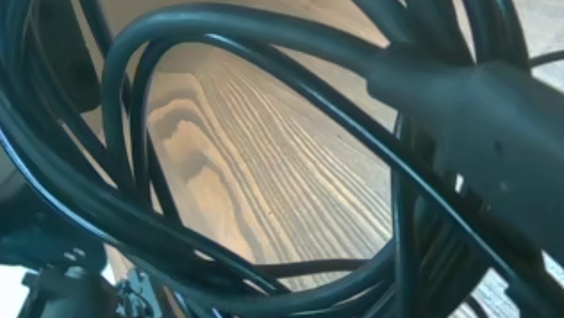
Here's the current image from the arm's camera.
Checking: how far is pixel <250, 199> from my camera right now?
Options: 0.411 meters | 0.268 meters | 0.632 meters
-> 0.632 meters
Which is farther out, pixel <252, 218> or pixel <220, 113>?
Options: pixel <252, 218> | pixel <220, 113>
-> pixel <220, 113>
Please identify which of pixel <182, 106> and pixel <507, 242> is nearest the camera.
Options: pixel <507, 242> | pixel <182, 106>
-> pixel <507, 242>
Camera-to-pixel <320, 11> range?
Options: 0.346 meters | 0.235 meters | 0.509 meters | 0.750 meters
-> 0.750 meters
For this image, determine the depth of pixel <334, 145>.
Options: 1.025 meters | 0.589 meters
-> 0.589 meters
